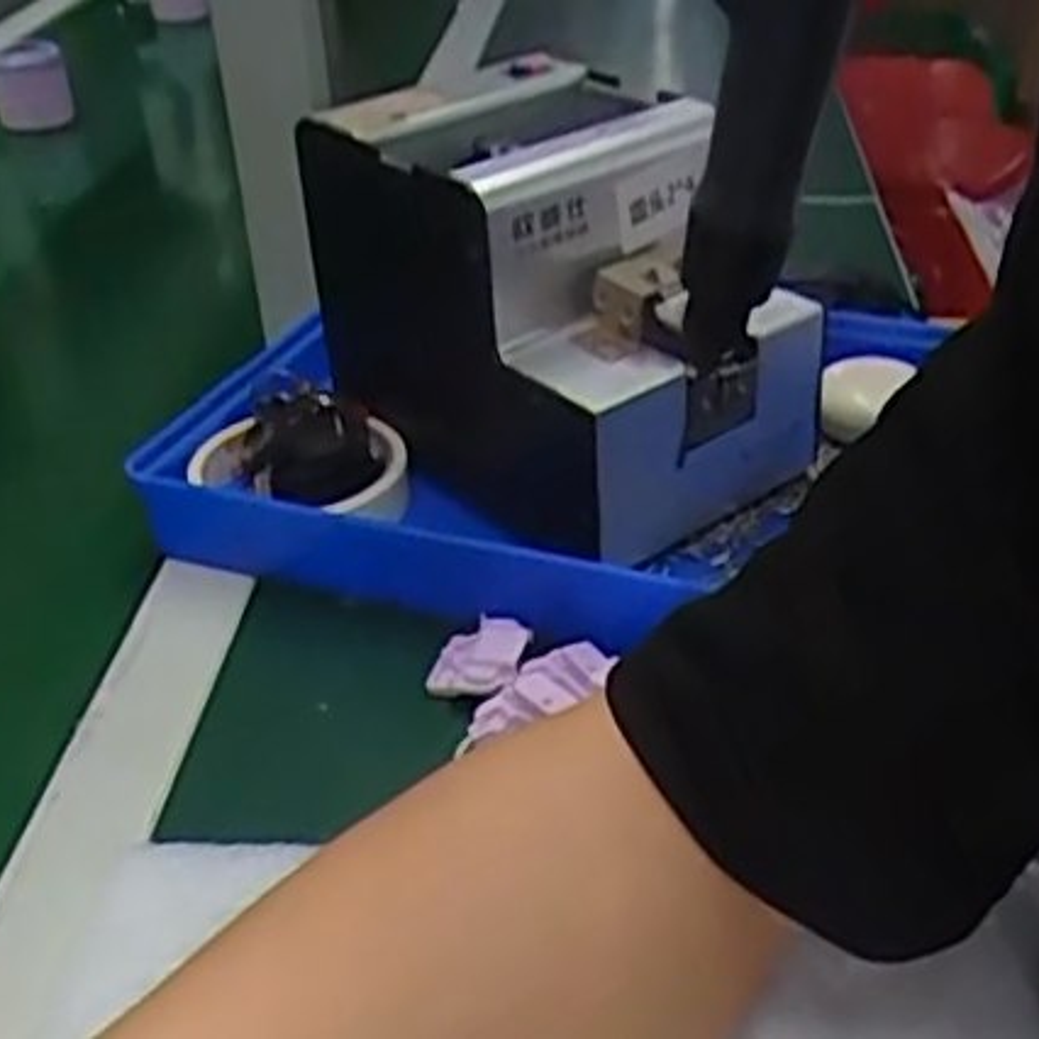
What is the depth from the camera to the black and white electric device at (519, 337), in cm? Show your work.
Edge pixels: (320, 307), (821, 307)
Actual span across the view: about 20.4 cm
Span in pixels = 821 - 320 = 501 px
Focal length: about 1380 px
Depth = focal length * actual span / span in pixels = 1380 * 20.4 / 501 = 56.2 cm
